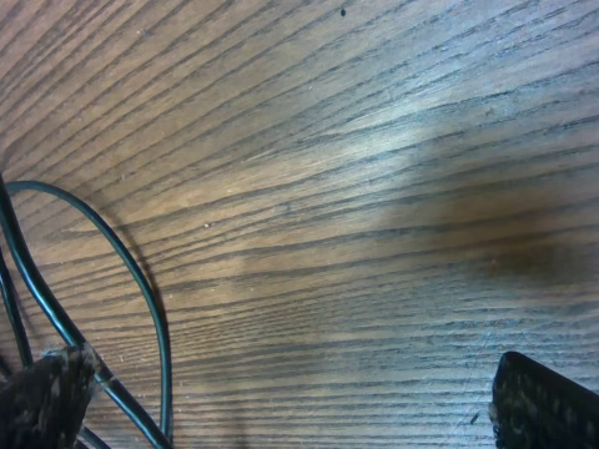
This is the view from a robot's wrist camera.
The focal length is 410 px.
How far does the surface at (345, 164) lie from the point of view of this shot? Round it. The surface at (345, 164) appears at a camera distance of 0.14 meters.
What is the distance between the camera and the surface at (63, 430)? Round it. The distance from the camera to the surface at (63, 430) is 0.08 meters.
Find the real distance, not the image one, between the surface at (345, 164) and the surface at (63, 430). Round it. The actual distance between the surface at (345, 164) and the surface at (63, 430) is close to 0.11 meters.
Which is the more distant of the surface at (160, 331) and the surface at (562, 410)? Of the surface at (160, 331) and the surface at (562, 410), the one farther from the camera is the surface at (160, 331).
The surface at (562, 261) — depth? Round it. The picture puts the surface at (562, 261) at a depth of 0.12 meters.
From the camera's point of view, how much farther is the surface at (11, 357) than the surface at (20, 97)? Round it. The additional distance from the camera to the surface at (11, 357), beyond the surface at (20, 97), is 0.04 meters.
